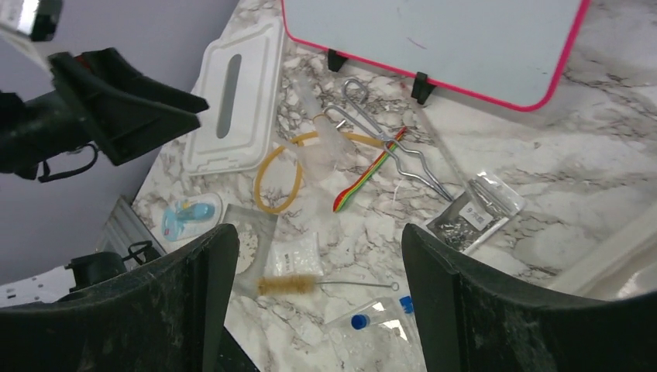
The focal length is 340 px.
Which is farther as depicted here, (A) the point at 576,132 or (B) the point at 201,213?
(B) the point at 201,213

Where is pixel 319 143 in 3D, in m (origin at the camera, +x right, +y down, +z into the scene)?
(-0.016, -0.066, 0.499)

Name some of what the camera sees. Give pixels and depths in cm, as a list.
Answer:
- packet [473, 213]: 35.7 cm

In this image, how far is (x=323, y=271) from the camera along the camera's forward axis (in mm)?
443

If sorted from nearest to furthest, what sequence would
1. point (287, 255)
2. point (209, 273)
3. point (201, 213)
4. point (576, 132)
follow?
point (209, 273) → point (576, 132) → point (287, 255) → point (201, 213)

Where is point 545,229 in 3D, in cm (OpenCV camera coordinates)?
(20.9, 4.1, 32.5)

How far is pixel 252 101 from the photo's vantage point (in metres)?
0.581

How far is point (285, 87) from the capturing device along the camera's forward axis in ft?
1.862

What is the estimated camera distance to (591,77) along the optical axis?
33.5 cm

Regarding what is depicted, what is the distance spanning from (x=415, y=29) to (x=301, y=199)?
265mm

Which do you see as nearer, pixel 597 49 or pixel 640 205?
pixel 640 205

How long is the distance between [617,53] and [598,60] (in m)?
0.016

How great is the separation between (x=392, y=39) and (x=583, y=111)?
21.9 cm

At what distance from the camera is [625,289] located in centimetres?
28.1

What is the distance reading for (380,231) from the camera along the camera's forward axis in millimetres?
414

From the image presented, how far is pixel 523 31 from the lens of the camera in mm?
298

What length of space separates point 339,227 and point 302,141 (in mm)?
153

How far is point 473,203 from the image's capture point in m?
0.359
